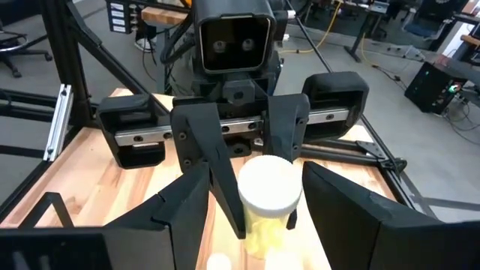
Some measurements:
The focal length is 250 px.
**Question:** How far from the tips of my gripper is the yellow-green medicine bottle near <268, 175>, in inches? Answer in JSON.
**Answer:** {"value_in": 0.4}

